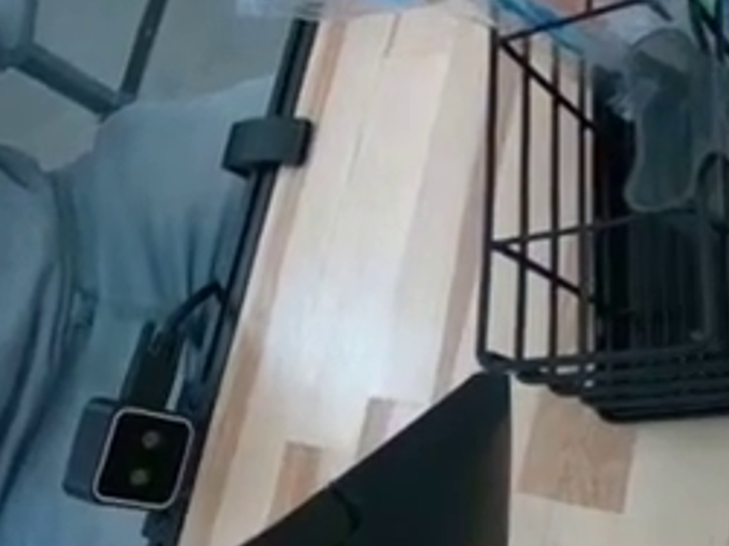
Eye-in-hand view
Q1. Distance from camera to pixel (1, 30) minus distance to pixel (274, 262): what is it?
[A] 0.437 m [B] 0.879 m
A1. A

